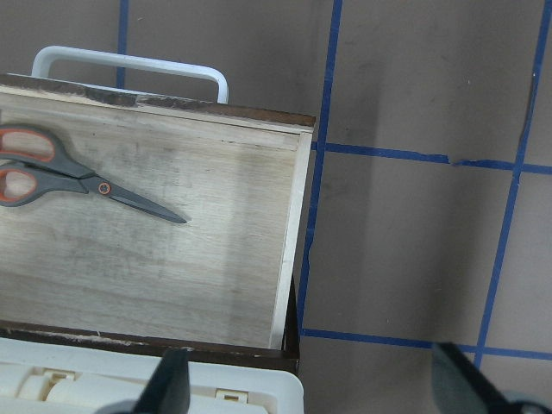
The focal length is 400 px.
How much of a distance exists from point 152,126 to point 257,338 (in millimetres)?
222

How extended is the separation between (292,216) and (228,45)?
0.805ft

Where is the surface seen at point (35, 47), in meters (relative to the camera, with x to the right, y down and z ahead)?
(-0.291, -0.187, 0.470)

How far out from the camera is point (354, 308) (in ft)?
1.683

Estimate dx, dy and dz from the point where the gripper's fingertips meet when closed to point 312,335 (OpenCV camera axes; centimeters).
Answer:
(3.0, 11.0, 36.0)

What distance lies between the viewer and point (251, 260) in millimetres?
383

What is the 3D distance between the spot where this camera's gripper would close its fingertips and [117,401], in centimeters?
17.0

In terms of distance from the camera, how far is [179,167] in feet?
1.246

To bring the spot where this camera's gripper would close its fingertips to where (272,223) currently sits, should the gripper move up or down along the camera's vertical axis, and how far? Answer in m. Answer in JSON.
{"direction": "up", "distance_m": 0.042}

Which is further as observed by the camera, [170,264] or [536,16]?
[536,16]

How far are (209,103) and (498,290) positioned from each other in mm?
429

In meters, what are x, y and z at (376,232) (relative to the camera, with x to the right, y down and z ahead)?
(0.119, 0.035, 0.496)

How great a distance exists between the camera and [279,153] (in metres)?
0.375

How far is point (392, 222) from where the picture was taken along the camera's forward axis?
19.46 inches

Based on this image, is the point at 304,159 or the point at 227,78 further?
the point at 227,78

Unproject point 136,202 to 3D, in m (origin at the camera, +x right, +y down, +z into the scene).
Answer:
(-0.137, -0.002, 0.378)

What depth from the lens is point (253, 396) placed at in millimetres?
279

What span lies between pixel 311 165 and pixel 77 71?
302 millimetres

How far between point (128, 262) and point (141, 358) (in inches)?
4.44

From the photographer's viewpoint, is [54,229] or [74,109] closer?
[74,109]

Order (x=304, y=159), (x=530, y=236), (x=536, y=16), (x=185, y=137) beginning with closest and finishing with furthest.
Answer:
(x=304, y=159)
(x=185, y=137)
(x=536, y=16)
(x=530, y=236)

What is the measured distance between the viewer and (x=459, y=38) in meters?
0.458

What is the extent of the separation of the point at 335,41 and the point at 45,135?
0.322m

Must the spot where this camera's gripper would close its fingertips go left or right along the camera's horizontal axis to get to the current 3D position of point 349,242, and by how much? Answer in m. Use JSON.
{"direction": "right", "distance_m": 0.075}

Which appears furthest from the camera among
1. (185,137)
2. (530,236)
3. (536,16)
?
(530,236)

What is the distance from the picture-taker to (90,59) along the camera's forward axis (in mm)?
348

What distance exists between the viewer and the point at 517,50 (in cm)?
45.9
